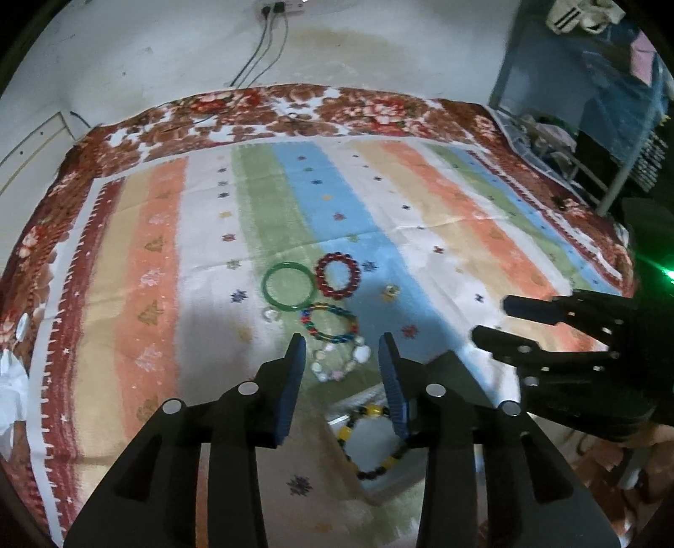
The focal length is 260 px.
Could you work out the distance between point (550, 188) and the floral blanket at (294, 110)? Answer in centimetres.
107.9
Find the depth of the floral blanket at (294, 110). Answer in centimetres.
76.4
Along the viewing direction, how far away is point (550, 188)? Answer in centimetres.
78.7
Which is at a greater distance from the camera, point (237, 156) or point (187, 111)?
point (187, 111)
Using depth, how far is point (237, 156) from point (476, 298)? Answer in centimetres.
59.5
